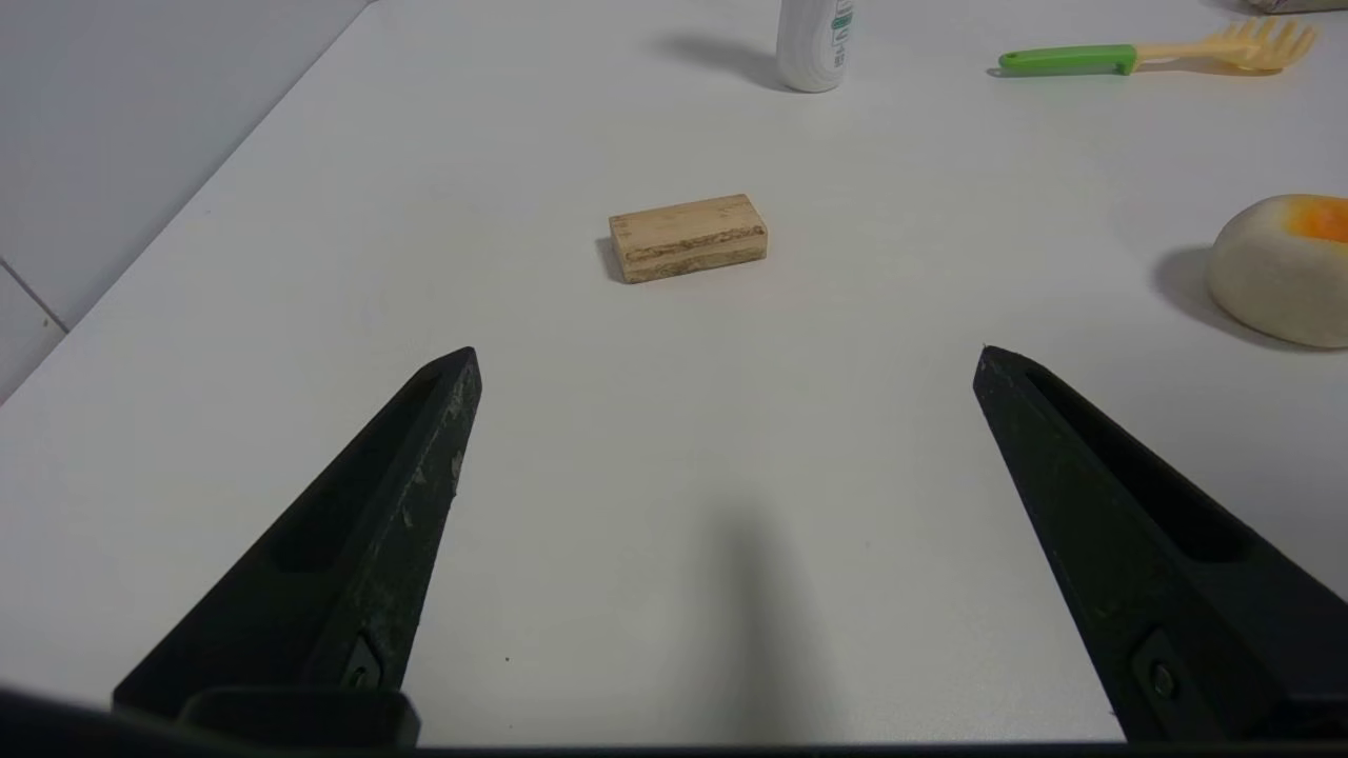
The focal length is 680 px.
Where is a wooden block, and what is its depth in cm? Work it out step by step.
Pixel: (687, 236)
Edges: (614, 252), (765, 224)
Size in pixels = √((765 − 614)² + (252 − 224)²) = 154 px
True size ≈ 7.4 cm
Distance = focal length × true size / size in pixels = 680 × 7.4 / 154 = 32.7 cm
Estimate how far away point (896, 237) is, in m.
0.34
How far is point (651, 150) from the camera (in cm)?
41.6
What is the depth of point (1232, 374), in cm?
27.3
